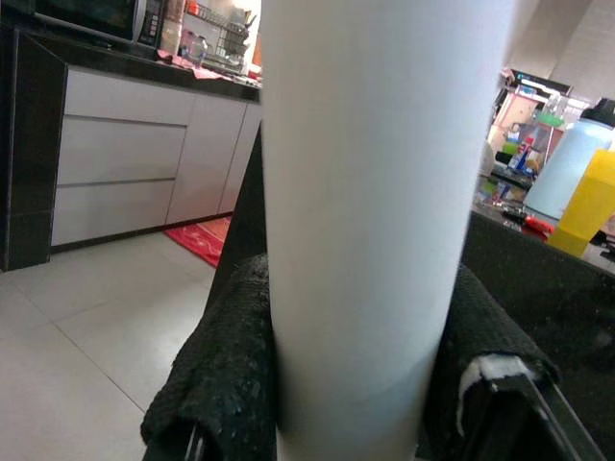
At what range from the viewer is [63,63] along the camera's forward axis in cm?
114.1

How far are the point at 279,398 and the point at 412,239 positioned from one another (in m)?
0.038

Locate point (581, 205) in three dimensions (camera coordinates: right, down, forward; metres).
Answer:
(0.415, -0.034, 0.592)

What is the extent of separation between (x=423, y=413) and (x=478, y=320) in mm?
21

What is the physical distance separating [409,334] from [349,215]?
21 mm

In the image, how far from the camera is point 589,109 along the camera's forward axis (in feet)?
2.446

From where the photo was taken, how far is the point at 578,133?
0.728 metres

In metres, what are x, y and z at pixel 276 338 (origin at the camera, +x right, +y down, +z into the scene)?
(-0.006, 0.019, 0.066)

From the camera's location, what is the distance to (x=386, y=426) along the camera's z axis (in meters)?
0.066

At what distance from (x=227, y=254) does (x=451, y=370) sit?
782 mm

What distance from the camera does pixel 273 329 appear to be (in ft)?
0.219

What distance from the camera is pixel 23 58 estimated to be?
1.056m

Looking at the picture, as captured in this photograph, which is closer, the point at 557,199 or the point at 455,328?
the point at 455,328

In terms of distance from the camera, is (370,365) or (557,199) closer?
(370,365)

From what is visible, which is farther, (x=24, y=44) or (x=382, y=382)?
(x=24, y=44)

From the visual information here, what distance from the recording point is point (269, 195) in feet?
0.204

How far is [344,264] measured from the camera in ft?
0.180

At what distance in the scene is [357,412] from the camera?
2.52 inches

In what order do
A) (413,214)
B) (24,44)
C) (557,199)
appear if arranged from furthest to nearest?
1. (24,44)
2. (557,199)
3. (413,214)

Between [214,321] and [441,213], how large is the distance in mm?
40

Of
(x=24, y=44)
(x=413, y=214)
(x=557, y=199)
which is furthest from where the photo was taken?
(x=24, y=44)

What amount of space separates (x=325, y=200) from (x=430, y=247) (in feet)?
0.054

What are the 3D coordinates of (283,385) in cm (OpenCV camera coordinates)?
(-0.5, 2.8, 6.8)
